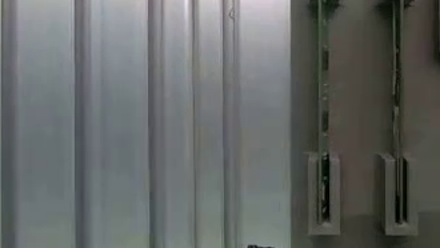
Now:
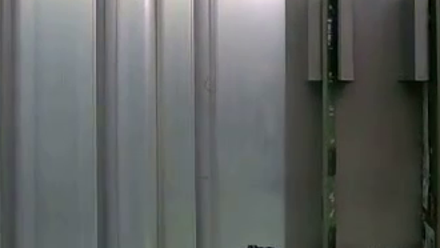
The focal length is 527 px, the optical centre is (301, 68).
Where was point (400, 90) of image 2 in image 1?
[376, 12]
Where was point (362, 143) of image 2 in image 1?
[348, 52]
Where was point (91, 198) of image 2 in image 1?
[145, 97]
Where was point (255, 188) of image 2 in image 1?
[268, 88]
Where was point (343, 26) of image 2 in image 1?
out of view
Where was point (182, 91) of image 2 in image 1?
[213, 17]
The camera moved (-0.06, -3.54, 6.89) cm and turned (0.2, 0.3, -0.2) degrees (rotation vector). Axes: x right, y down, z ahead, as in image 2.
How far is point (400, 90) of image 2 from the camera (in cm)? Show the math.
Same point in image 1: (376, 12)
Lens distortion: small
Without the rotation = (376, 12) rotated by (-0.2, -0.3, 0.2) degrees = (373, 14)
Parallax in y = 14 - 90 = -76 px
Pixels from centre = 14 - 68 = -54 px
Depth = (focal length * move down - pixels from centre * move ahead) / parallax = (527 * (-3.54) - (-54) * 6.89) / (-76) = (-1865.58 - (-372.06)) / (-76) = -1493.52 / (-76) = 19.7 cm
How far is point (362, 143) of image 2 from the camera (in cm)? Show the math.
Same point in image 1: (348, 52)
Lens distortion: small
Without the rotation = (348, 52) rotated by (-0.2, -0.3, 0.2) degrees = (345, 54)
Parallax in y = 54 - 143 = -89 px
Pixels from centre = 54 - 68 = -14 px
Depth = (focal length * move down - pixels from centre * move ahead) / parallax = (527 * (-3.54) - (-14) * 6.89) / (-89) = (-1865.58 - (-96.46)) / (-89) = -1769.12 / (-89) = 19.9 cm
